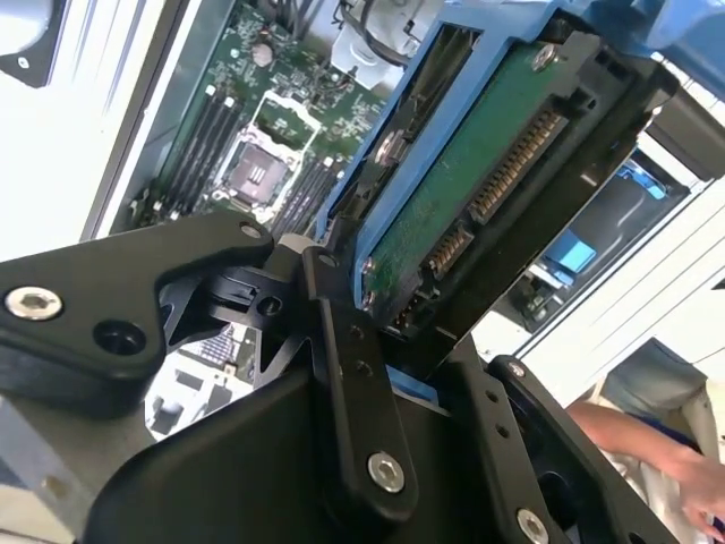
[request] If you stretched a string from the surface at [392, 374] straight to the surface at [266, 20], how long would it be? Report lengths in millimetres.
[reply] 441
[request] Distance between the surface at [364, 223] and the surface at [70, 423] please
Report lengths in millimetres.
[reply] 97
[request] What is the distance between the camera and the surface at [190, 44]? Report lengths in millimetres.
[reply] 336
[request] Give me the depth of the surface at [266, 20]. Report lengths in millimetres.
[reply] 440
